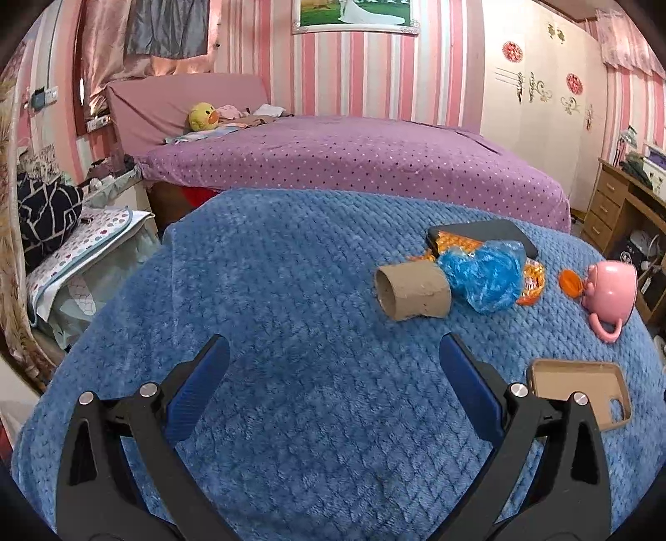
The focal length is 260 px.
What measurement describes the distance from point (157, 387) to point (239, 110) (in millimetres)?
2546

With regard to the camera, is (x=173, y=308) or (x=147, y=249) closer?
(x=173, y=308)

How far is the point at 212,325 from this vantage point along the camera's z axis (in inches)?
7.54

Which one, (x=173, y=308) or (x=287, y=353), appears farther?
(x=173, y=308)

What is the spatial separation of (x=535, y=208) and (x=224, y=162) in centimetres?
125.9

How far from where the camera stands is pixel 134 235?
0.50m

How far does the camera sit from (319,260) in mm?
264

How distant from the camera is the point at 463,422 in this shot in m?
0.13

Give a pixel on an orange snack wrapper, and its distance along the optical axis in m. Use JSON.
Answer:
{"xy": [533, 283], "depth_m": 0.217}

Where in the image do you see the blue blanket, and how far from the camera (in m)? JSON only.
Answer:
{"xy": [291, 291], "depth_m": 0.229}

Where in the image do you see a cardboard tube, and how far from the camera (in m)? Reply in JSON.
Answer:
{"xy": [412, 294], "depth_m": 0.192}

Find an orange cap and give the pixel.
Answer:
(570, 283)

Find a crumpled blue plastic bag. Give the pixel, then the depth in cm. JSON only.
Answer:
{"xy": [485, 277], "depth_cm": 19.1}

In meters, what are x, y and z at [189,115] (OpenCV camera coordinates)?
(-0.995, -1.039, 1.363)

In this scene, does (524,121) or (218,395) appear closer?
(218,395)

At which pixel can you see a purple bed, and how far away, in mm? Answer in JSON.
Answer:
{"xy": [354, 154], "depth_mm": 854}

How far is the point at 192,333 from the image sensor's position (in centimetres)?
18.4

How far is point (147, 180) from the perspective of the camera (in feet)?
3.33

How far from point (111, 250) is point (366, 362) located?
586mm

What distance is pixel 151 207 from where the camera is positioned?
1.14 m

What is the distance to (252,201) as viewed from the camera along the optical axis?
1.199 ft

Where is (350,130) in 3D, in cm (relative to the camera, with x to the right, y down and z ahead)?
(9.6, -72.5, 124.9)

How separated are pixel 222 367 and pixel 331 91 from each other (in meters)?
2.92
